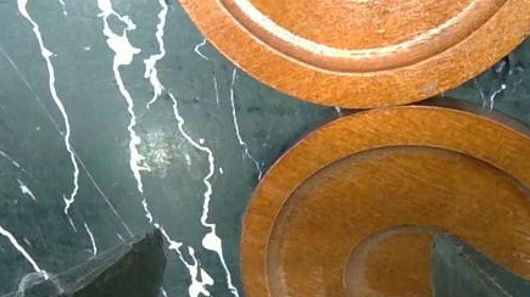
- The wooden coaster @ (403,172) - right of the hand or not?
- yep
- fingertips to the wooden coaster @ (403,172), forward component along the approach axis only?
- 1.2 cm
